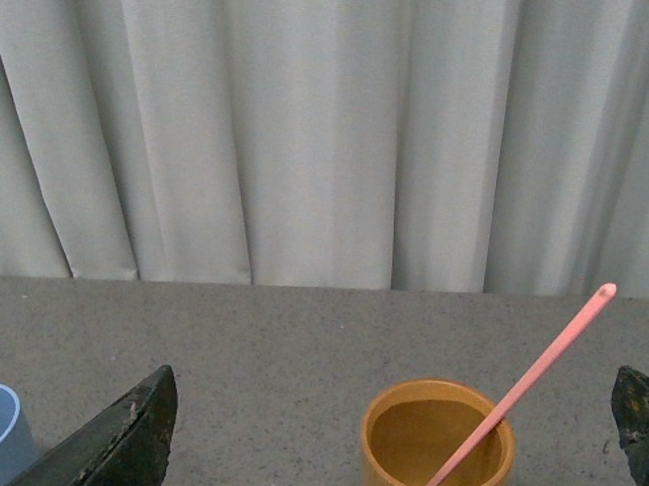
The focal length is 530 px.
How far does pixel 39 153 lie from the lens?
1.855 feet

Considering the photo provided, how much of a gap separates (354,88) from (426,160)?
122mm

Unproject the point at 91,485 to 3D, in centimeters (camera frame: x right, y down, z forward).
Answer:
(-3.2, 3.3, 7.1)

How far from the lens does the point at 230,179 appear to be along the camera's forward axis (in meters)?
0.58

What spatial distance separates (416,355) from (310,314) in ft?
0.43

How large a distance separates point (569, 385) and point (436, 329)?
0.14 metres

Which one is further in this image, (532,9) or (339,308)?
(339,308)

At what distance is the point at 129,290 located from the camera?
638mm

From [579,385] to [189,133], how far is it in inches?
18.00

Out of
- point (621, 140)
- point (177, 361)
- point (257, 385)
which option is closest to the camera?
point (257, 385)

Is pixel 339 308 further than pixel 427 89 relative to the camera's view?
Yes

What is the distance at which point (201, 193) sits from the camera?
23.07 inches

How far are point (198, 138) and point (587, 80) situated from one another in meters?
0.40

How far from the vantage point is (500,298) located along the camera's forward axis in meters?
0.61

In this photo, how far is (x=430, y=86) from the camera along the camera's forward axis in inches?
21.58

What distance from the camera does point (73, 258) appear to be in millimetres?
643

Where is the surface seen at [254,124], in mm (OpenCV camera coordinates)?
(-74, -127, 571)

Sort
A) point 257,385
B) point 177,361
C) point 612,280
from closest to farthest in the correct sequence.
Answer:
point 257,385, point 177,361, point 612,280

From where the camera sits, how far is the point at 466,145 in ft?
1.82

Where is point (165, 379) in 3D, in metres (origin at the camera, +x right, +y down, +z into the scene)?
(-0.028, 0.024, 0.095)

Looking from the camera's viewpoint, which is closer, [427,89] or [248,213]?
[427,89]

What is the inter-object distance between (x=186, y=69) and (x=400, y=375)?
0.36m

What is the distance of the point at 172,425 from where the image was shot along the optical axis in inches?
3.88
